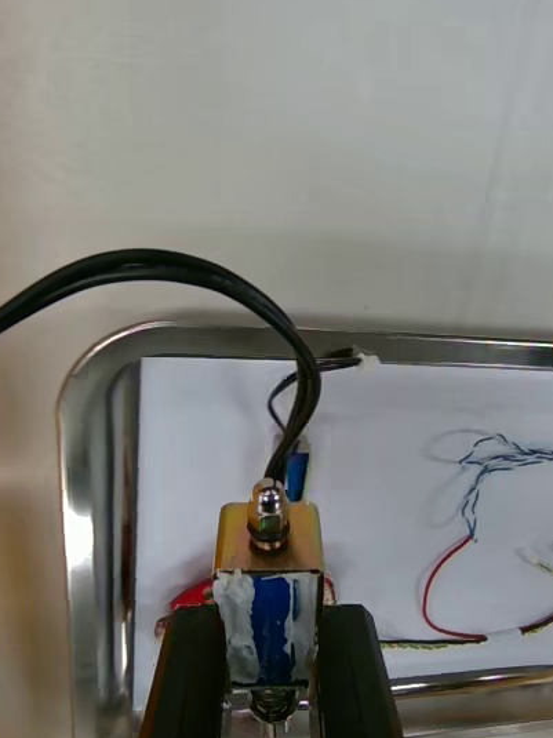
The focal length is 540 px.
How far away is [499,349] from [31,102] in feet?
0.621

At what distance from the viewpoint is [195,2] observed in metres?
0.172

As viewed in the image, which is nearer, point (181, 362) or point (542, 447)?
point (181, 362)

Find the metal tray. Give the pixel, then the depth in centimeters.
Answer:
(93, 392), 18.7 centimeters

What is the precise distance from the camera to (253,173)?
0.197 meters

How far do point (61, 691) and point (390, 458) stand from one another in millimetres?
214

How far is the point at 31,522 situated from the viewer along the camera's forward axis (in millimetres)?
240

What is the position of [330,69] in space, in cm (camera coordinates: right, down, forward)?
(1.9, -10.5, 18.8)

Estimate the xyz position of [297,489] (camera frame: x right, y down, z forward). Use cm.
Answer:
(0.9, 5.3, 24.0)

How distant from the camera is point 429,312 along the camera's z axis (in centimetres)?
23.4

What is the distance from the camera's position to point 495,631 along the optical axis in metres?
0.332

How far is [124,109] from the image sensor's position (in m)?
0.181

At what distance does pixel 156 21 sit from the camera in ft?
0.564

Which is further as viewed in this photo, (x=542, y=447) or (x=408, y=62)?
(x=542, y=447)

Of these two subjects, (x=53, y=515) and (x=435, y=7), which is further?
(x=53, y=515)

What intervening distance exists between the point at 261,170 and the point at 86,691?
246mm

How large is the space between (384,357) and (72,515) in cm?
13.3

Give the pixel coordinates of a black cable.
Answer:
(163, 273)

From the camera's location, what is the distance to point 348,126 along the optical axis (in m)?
0.197
